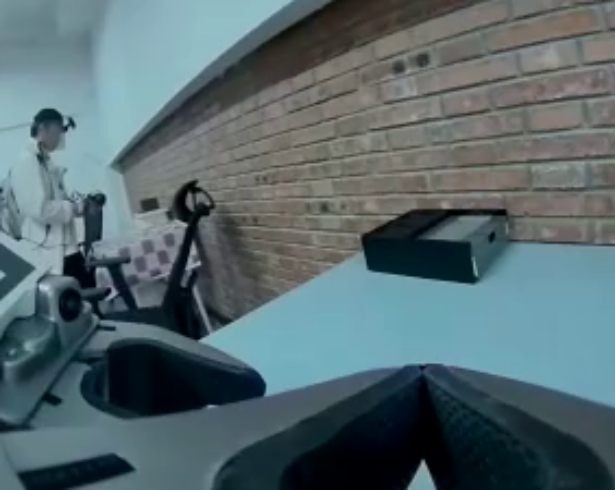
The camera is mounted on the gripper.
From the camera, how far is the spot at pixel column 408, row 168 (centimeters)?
I'd say 78.3cm.
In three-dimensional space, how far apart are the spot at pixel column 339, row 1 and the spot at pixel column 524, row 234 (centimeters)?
Around 78.9cm.
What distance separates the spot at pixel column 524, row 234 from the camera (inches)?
23.4in from the camera.
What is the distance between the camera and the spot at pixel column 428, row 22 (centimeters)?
Close to 60.2cm.
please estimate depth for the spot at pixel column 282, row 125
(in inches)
45.2in.
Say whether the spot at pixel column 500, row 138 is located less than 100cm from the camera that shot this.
yep
